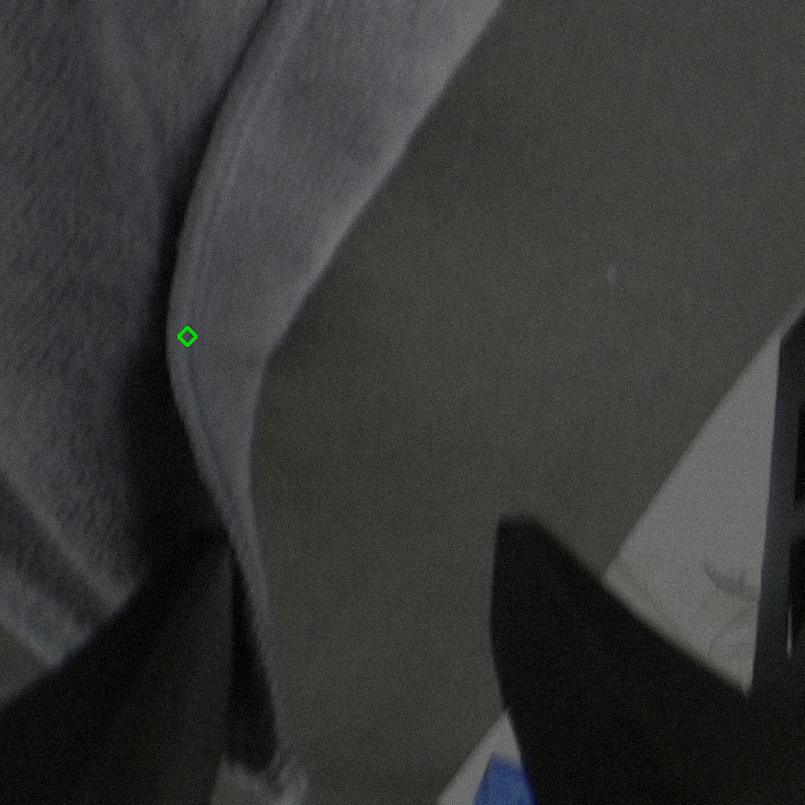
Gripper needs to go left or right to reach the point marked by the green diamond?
left

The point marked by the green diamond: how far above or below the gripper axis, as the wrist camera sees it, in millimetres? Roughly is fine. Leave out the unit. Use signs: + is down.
-31

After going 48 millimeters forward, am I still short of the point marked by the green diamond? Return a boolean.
False

